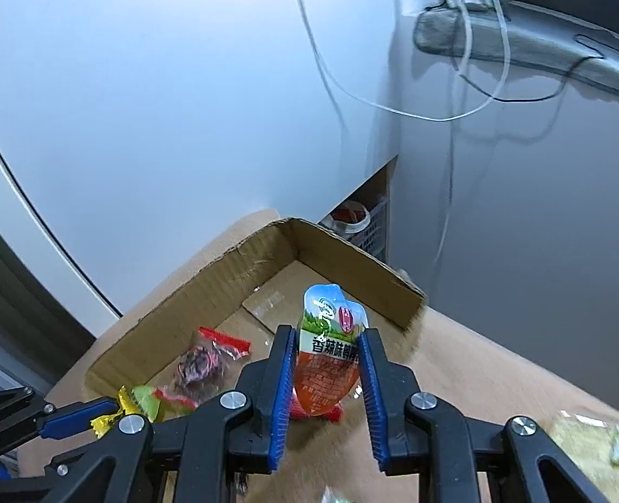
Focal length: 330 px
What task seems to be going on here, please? A gripper seems to be moving a packaged snack into or out of a cardboard box.
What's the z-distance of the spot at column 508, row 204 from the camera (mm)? 573
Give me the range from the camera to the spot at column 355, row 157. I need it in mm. 589
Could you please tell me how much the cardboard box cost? Sorry, the photo can't show that.
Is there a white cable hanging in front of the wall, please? Yes, a white cable hangs in front of the wall.
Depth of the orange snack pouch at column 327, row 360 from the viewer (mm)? 109
